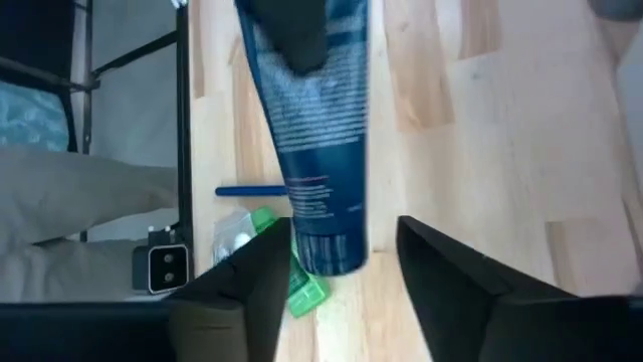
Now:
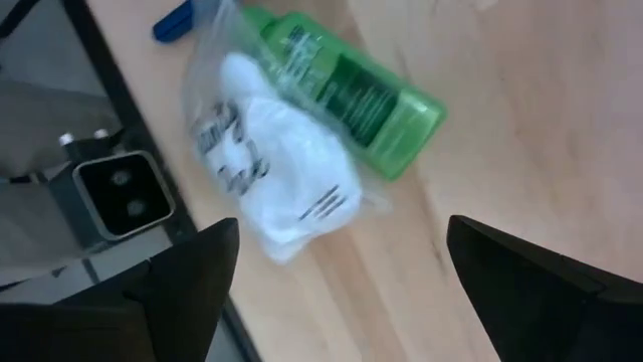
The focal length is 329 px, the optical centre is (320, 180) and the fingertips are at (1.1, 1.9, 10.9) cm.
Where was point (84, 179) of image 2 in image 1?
[151, 256]
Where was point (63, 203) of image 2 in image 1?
[134, 265]
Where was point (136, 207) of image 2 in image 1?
[169, 277]
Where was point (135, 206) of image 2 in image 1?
[168, 276]
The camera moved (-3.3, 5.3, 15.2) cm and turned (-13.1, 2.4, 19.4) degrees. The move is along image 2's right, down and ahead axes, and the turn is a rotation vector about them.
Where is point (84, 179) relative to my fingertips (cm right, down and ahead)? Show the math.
Match in image 1: (151, 256)
Lens distortion: small
Corrected for the turn = (151, 256) rotated by (13.1, -2.4, -19.4) degrees = (163, 234)
Parallax in x = 163 - 84 = 79 px
Pixels from centre = 163 - 320 = -157 px
Depth = (focal length · move right - pixels from centre · move ahead) / parallax = (329 · (-3.3) - (-157) · 15.2) / 79 = (-1085.7 - (-2386.4)) / 79 = 1300.7 / 79 = 16.5 cm
Right of the camera ≈ -12.0 cm
Down from the camera ≈ 0.0 cm
From the fingertips = (right, down, depth) - fingertips = (-12.0, 0.0, 16.5) - (1.1, 1.9, 10.9) = (-13.1, -1.9, 5.6) cm
Between the fingers? no
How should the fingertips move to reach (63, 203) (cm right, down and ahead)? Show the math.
Match in image 1: (134, 265)
Lens distortion: small
Corrected for the turn = (134, 265) rotated by (13.1, -2.4, -19.4) degrees = (152, 247)
Parallax in x = 152 - 63 = 89 px
Pixels from centre = 152 - 320 = -168 px
Depth = (focal length · move right - pixels from centre · move ahead) / parallax = (329 · (-3.3) - (-168) · 15.2) / 89 = (-1085.7 - (-2553.6)) / 89 = 1467.9 / 89 = 16.5 cm
Right of the camera ≈ -13.1 cm
Down from the camera ≈ 1.2 cm
From the fingertips = (right, down, depth) - fingertips = (-13.1, 1.2, 16.5) - (1.1, 1.9, 10.9) = (-14.2, -0.7, 5.6) cm
Between the fingers? no
